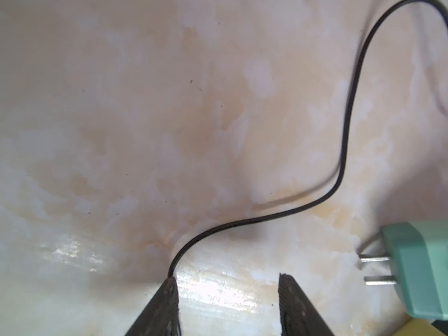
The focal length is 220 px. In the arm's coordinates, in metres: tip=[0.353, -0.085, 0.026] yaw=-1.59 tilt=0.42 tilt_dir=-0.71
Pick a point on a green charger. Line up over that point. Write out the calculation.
Green charger: pixel (429, 248)
Where the gripper would land: (217, 273)
Offset right in the image ≈ 0.103 m
Offset up in the image ≈ 0.010 m
Image right, in the arm's axes = (cos(yaw), sin(yaw)) = (cos(-1.59), sin(-1.59)) = (-0.019, -1.000)
Image up, in the arm's axes = (-sin(yaw), cos(yaw)) = (1.000, -0.019)
Move = offset right × image right + offset up × image up = 0.103 × (-0.019, -1.000) + 0.010 × (1.000, -0.019) = (0.008, -0.103) m
Target = tip + move = (0.353, -0.085) + (0.008, -0.103) = (0.361, -0.188) m
Distance to move = √(0.008² + (-0.103)²) = 0.103 m
Lined up to begin with (within 0.02 m)? 0.103 ≥ 0.02, so no
